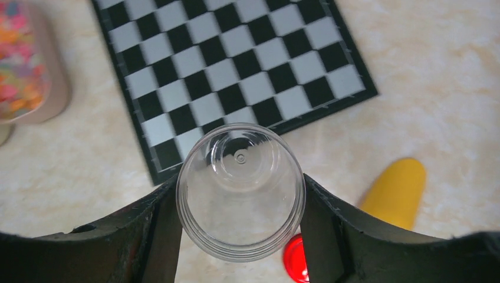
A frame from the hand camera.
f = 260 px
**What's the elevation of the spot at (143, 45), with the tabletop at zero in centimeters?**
Its height is 2.1 cm.

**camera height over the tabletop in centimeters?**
It's 34.9 cm up.

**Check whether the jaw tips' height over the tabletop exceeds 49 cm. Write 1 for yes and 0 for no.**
0

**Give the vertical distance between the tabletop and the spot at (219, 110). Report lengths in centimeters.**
It's 2.1 cm up.

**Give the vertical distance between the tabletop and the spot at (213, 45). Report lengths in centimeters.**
It's 2.1 cm up.

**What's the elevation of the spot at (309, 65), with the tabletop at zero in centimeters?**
Its height is 2.1 cm.

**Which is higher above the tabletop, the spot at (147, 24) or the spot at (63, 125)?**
The spot at (147, 24) is higher.

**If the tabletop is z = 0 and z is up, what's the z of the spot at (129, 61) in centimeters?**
Its height is 2.1 cm.

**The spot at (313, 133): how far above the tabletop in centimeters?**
Its height is 0.0 cm.

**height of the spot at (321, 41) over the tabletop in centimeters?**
Its height is 2.1 cm.

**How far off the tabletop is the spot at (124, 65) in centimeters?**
Its height is 2.1 cm.

